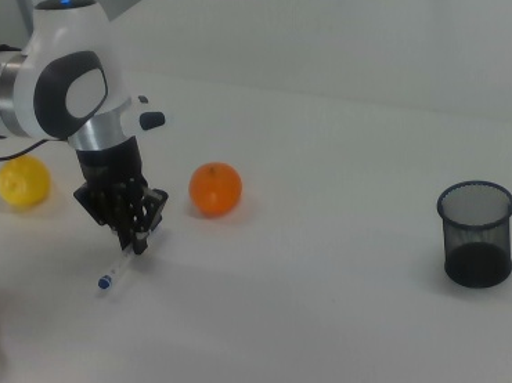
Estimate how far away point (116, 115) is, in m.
1.010
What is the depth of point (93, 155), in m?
1.030
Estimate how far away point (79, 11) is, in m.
0.942
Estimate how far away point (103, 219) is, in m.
1.120
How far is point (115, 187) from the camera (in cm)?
108.0
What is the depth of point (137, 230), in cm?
111.0
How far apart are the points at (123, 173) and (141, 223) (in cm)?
8.2
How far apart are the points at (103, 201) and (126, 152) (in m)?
0.088
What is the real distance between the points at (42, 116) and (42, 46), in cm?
8.1
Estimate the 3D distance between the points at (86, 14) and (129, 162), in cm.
20.1
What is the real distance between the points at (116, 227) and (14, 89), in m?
0.291
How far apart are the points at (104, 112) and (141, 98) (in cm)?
6.5
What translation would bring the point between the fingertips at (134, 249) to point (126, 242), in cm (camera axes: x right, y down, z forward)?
-1.0, -1.0, -0.7
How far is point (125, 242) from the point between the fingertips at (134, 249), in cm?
1.8
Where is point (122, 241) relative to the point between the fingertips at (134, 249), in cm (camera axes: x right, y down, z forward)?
-1.3, -1.3, -1.5
